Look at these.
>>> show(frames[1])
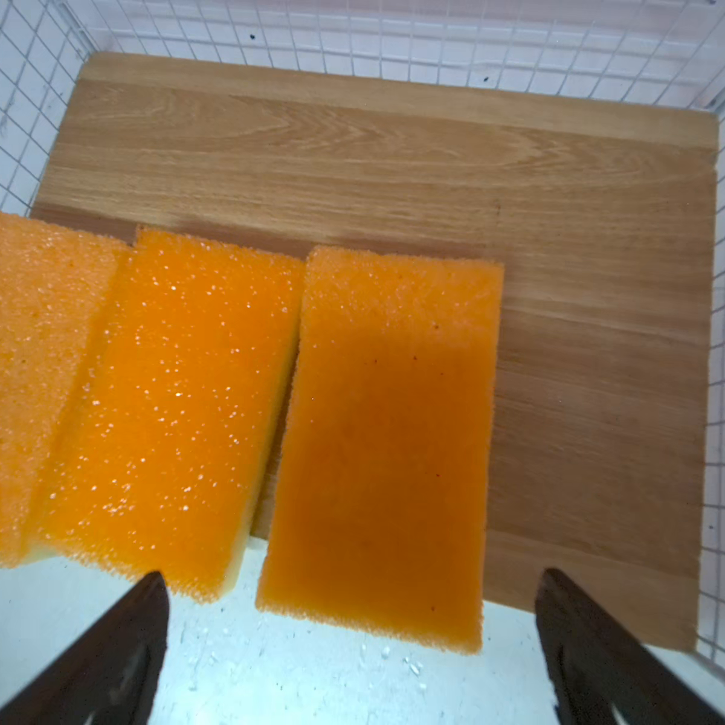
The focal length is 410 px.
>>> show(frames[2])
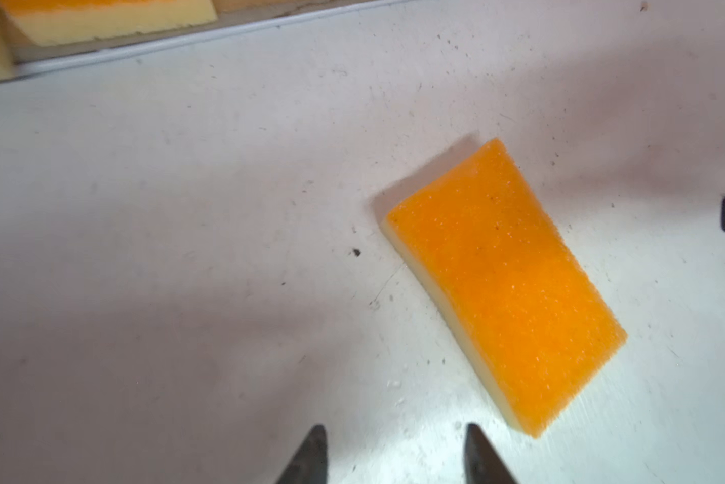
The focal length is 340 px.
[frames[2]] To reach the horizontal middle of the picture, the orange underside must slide left.
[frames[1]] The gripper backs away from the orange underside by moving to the right.
